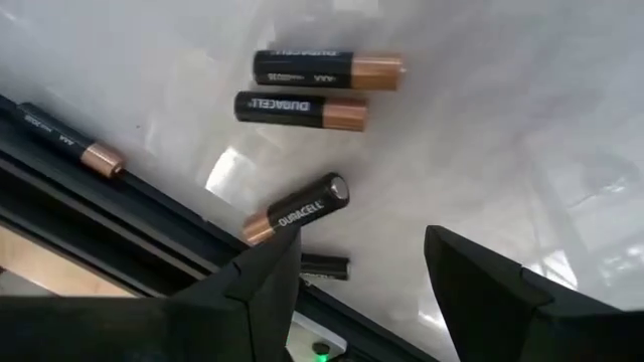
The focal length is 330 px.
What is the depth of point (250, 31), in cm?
9.9
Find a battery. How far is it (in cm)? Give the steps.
Pixel: (298, 68)
Endpoints: (253, 65), (402, 72)
Apparent span = √((402 - 253)² + (72 - 65)²) = 149 px
Real span ≈ 4.3 cm
Depth = focal length · real span / apparent span = 330 · 4.3 / 149 = 9.5 cm
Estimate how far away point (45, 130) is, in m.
0.13
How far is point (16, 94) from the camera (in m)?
0.14
